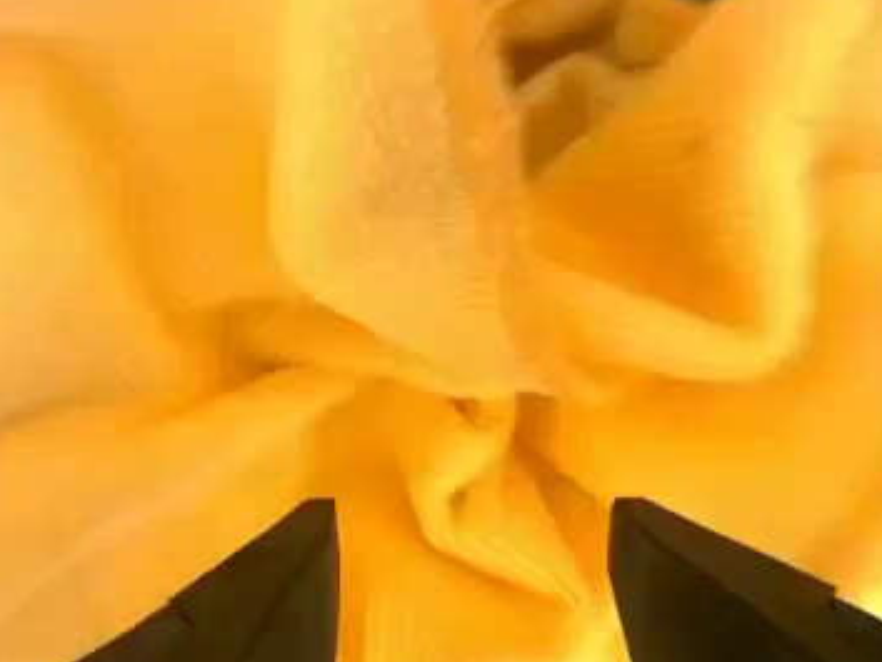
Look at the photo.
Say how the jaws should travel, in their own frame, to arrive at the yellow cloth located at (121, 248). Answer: Left by 6.1 centimeters; up by 3.3 centimeters; forward by 5.1 centimeters
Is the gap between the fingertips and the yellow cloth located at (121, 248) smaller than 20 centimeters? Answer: Yes
